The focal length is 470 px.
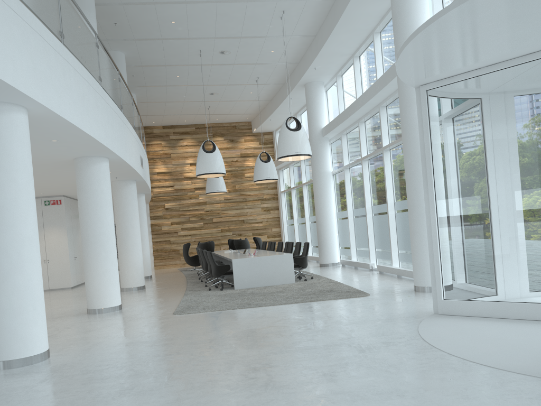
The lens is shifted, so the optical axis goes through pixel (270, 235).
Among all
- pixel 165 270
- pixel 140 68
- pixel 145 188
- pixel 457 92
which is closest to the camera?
pixel 457 92

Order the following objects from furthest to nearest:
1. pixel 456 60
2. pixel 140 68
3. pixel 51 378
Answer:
pixel 140 68, pixel 456 60, pixel 51 378

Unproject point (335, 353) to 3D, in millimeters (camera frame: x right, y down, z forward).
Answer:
(683, 1233, 4903)

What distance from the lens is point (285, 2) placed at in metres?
11.1

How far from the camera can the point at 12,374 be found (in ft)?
16.9

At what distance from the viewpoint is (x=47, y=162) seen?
30.9ft

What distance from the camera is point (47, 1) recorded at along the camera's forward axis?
6267 mm

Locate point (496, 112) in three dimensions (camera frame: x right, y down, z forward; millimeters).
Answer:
(2779, -1504, 5751)

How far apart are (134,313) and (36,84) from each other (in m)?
4.63

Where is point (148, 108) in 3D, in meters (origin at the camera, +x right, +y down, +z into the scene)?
(-4.93, -5.13, 18.89)

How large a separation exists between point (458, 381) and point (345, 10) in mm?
9228

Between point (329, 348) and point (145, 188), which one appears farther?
point (145, 188)

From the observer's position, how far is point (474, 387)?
3611mm

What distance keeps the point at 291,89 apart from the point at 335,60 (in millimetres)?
2940

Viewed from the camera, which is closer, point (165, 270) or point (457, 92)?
point (457, 92)

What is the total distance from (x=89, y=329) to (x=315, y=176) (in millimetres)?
9857

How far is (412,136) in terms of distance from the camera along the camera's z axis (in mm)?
8397

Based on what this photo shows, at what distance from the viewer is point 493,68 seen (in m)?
5.71

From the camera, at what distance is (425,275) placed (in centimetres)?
841

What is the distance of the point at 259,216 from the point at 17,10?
1770 cm

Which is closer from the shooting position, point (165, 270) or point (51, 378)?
point (51, 378)

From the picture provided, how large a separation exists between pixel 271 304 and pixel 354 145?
7495mm

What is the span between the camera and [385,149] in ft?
38.3
